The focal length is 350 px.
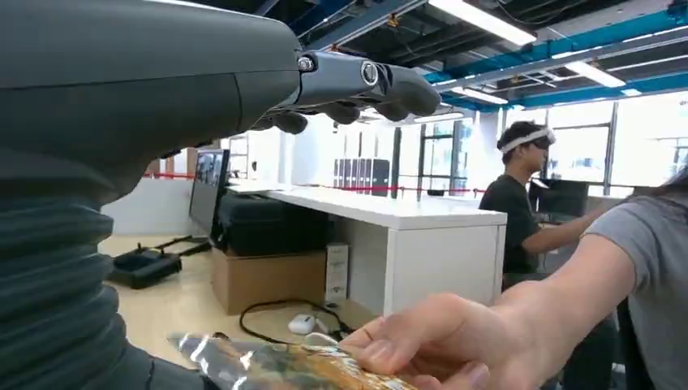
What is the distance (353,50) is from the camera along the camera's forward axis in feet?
14.136

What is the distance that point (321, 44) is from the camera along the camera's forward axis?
4129 millimetres
